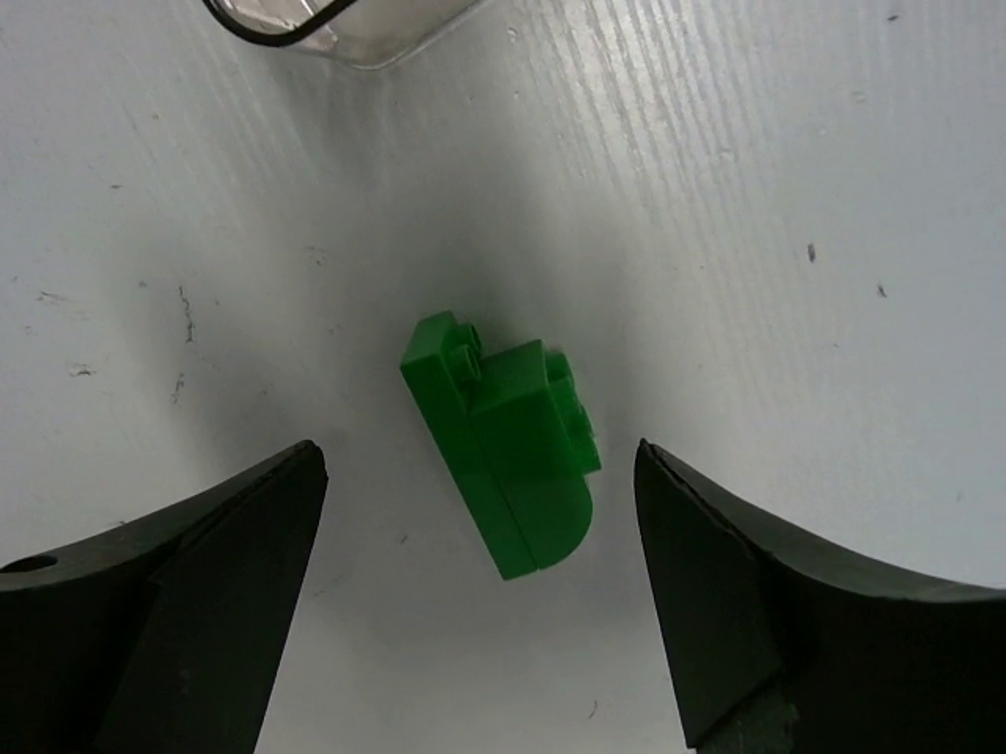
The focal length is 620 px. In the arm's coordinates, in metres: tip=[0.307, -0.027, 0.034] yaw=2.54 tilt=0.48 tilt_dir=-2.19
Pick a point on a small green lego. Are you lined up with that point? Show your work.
Small green lego: pixel (508, 423)
Spot straight below the gripper: (477, 454)
Error right in the image ≈ 0.007 m
Error up in the image ≈ 0.012 m
Image right, in the arm's axes = (cos(yaw), sin(yaw)) = (cos(2.54), sin(2.54)) = (-0.824, 0.566)
Image up, in the arm's axes = (-sin(yaw), cos(yaw)) = (-0.566, -0.824)
Move = error right · image right + error up · image up = 0.007 · (-0.824, 0.566) + 0.012 · (-0.566, -0.824) = (-0.013, -0.006) m
Goal = tip + move = (0.307, -0.027) + (-0.013, -0.006) = (0.294, -0.033) m
Length of the move = √((-0.013)² + (-0.006)²) = 0.014 m
Lined up (within 0.02 m)? 0.014 < 0.02, so yes
